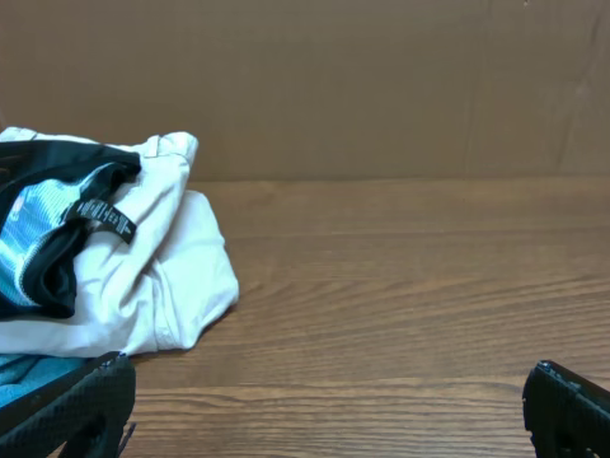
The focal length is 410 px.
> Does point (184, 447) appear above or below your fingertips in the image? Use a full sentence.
In the image, point (184, 447) is below the fingertips.
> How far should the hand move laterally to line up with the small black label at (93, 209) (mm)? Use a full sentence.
The left/right displacement of the small black label at (93, 209) relative to the tool tip is 182 mm left.
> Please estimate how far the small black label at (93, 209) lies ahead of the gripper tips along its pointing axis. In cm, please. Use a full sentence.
Along the gripper's pointing direction, the small black label at (93, 209) lies ahead of the fingertips by 21.7 cm.
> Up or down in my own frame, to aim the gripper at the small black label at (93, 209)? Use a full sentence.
To aim directly at the small black label at (93, 209), the end effector must shift, in its own frame, down.
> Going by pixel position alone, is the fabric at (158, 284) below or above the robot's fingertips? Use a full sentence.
In the 2D image, the fabric at (158, 284) is above the robot's fingertips.
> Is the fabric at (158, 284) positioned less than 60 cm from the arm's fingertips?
Yes
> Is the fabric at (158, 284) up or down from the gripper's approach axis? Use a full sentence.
In gripper coordinates, pointing straight at the fabric at (158, 284) requires the gripper to move down.
